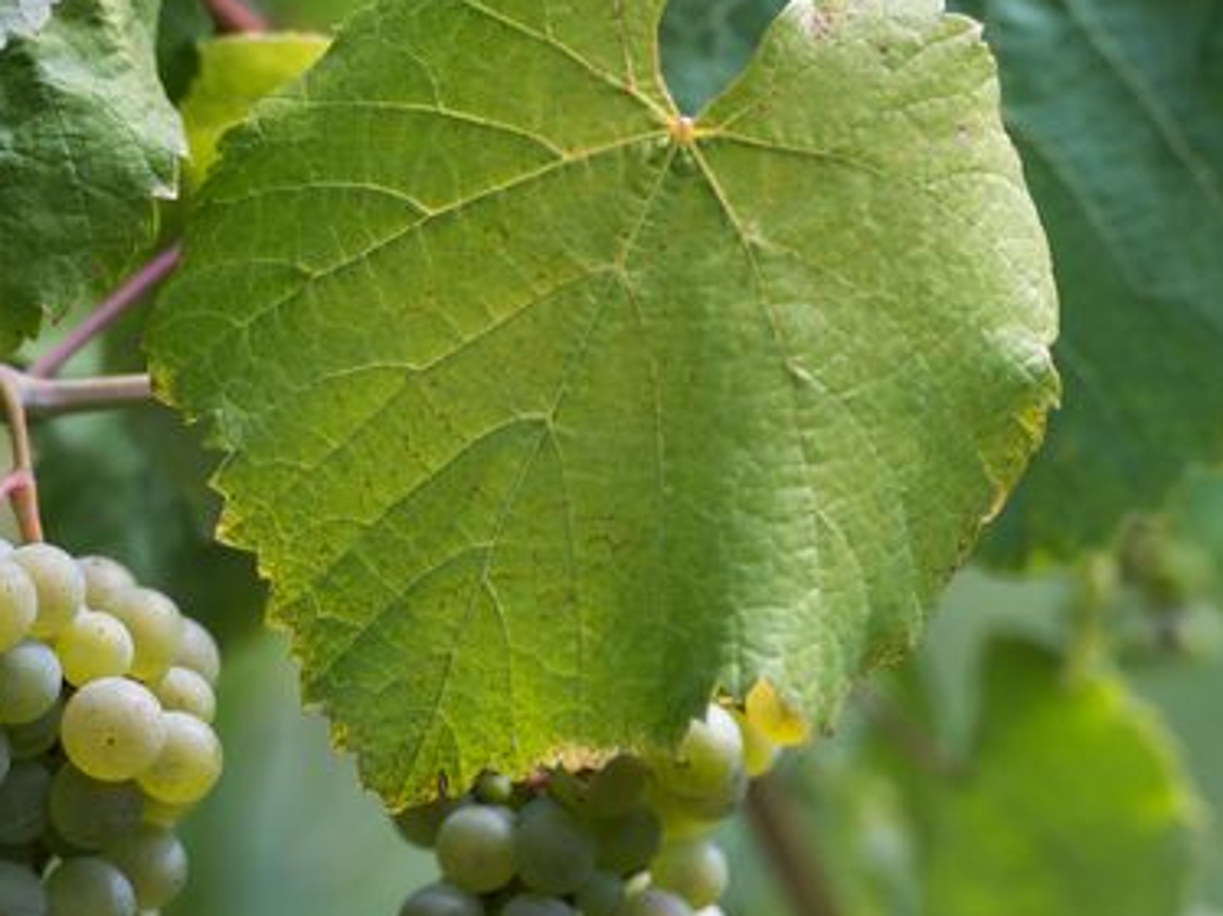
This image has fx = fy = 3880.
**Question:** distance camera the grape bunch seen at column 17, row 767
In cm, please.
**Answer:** 55.9 cm

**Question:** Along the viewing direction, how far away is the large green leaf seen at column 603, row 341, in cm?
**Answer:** 54.2 cm

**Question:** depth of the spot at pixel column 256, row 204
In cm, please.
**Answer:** 55.0 cm

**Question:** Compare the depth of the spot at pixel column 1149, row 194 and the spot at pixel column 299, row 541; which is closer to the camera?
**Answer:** the spot at pixel column 299, row 541

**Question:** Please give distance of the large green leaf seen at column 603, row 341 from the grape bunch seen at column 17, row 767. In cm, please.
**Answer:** 10.5 cm

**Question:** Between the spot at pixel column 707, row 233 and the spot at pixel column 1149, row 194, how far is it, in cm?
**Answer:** 13.7 cm

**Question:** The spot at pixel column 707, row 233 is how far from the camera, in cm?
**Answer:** 54.5 cm

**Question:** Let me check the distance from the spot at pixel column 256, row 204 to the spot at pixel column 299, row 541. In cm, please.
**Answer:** 4.9 cm

